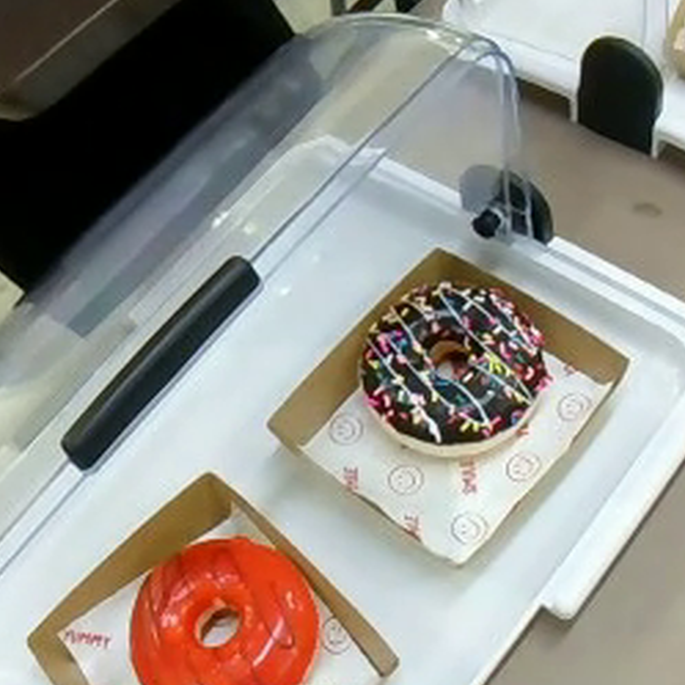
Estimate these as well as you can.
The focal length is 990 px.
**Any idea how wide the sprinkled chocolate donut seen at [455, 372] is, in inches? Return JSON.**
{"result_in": 3.5}

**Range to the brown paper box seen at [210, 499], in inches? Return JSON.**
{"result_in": 19.6}

